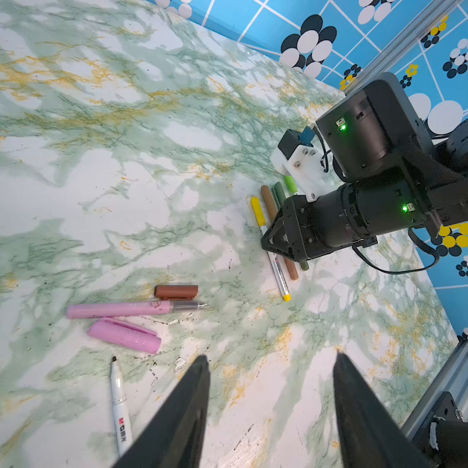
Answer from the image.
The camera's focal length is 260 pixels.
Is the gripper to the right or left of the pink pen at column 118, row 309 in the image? right
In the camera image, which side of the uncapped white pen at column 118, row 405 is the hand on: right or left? right
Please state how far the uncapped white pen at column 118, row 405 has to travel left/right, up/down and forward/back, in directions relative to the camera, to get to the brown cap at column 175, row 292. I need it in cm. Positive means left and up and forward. -2.4, +6.8, +5.6
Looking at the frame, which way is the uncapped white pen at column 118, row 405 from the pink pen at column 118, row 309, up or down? down
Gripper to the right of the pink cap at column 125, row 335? yes
